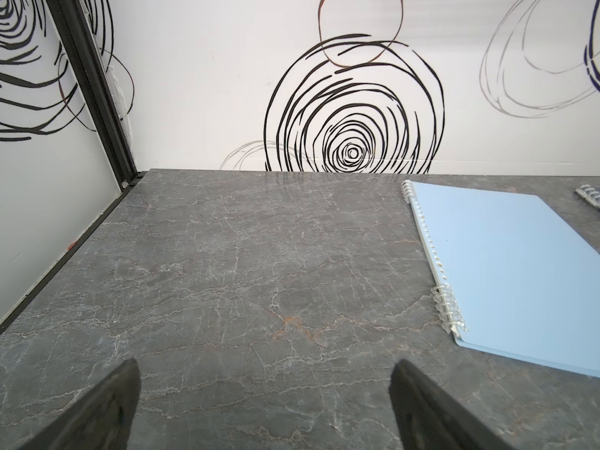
[request] Would you say the spiral located at (358,117) is farther from the viewer than the light blue cover located at (549,306), or closer to the viewer?
[A] farther [B] closer
[reply] [A]
[request] If the spiral located at (358,117) were picked up and set down at the light blue cover located at (549,306), which way would it have moved across the image: left or right?
[A] right [B] left
[reply] [A]
[request] In the wrist camera image, which vertical direction is the spiral located at (358,117) from the light blue cover located at (549,306)? Pick down or up.
[A] up [B] down
[reply] [A]
